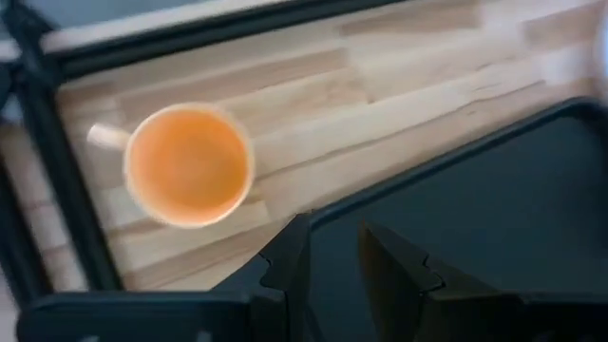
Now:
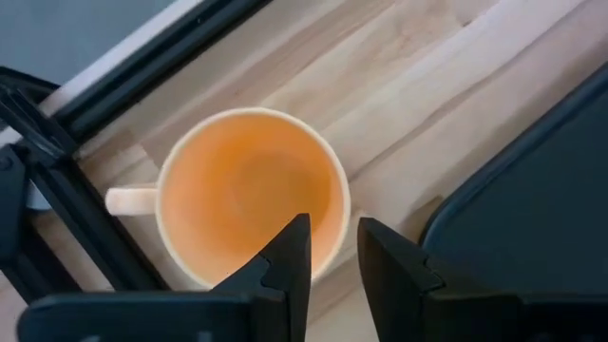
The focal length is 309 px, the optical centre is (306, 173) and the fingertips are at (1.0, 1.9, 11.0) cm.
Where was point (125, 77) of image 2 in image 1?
[125, 47]
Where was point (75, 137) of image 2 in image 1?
[65, 74]
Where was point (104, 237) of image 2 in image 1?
[61, 158]
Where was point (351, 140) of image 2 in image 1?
[270, 151]
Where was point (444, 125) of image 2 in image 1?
[333, 162]
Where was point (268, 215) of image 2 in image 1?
[196, 182]
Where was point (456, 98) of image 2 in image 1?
[348, 147]
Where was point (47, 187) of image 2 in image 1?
[26, 104]
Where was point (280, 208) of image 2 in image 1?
[206, 180]
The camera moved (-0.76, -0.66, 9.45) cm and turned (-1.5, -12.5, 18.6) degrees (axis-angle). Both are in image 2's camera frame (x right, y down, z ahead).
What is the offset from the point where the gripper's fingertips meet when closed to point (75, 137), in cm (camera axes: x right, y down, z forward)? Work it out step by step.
Same point in image 1: (65, 74)
Lens distortion: small
Corrected for the turn = (65, 74) rotated by (1.5, 12.5, -18.6) degrees = (141, 141)
Parallax in x = 141 - 75 = 66 px
Pixels from centre = 141 - 306 = -165 px
Depth = (focal length * move right - pixels from centre * move ahead) / parallax = (309 * (-0.76) - (-165) * 9.45) / 66 = (-234.84 - (-1559.25)) / 66 = 1324.41 / 66 = 20.1 cm
Right of the camera: about -15.3 cm
Down from the camera: about -2.4 cm
Offset = (right, down, depth) - fingertips = (-15.3, -2.4, 20.1) - (1.0, 1.9, 11.0) = (-16.3, -4.3, 9.1) cm
Is that point where the fingertips would close? no
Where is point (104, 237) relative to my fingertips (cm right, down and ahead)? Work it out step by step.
Same point in image 1: (61, 158)
Lens distortion: small
Corrected for the turn = (61, 158) rotated by (1.5, 12.5, -18.6) degrees = (161, 211)
Parallax in x = 161 - 104 = 57 px
Pixels from centre = 161 - 306 = -145 px
Depth = (focal length * move right - pixels from centre * move ahead) / parallax = (309 * (-0.76) - (-145) * 9.45) / 57 = (-234.84 - (-1370.25)) / 57 = 1135.41 / 57 = 19.9 cm
Right of the camera = (x - centre x) * depth / focal length = (104 - 306) * 19.9 / 309 = -13.0 cm
Down from the camera = (y - centre y) * depth / focal length = (237 - 173) * 19.9 / 309 = 4.1 cm
Offset = (right, down, depth) - fingertips = (-13.0, 4.1, 19.9) - (1.0, 1.9, 11.0) = (-14.0, 2.2, 8.9) cm
Is that point where the fingertips would close? no
